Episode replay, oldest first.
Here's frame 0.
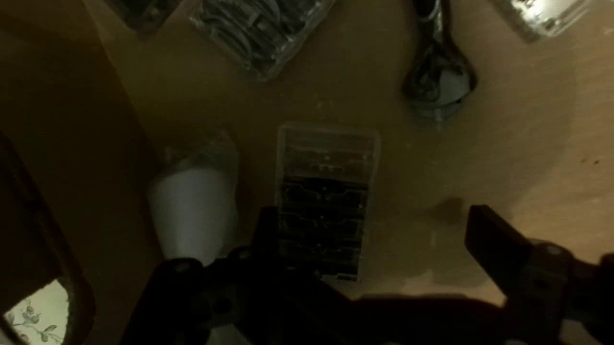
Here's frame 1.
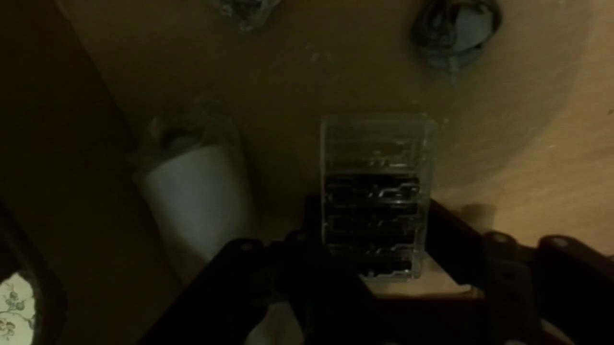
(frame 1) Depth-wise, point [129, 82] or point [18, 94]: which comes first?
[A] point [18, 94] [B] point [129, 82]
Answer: A
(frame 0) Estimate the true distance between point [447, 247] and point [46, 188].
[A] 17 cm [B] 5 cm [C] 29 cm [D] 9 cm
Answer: A
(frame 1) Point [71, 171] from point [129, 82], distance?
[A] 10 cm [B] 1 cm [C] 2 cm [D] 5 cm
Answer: D
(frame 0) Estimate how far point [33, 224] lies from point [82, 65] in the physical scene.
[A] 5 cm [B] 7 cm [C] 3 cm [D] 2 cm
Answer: B
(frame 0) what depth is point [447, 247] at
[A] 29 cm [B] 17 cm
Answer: B
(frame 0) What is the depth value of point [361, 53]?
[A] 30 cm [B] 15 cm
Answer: B
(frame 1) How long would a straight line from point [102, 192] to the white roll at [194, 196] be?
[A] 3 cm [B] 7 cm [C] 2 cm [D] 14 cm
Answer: A
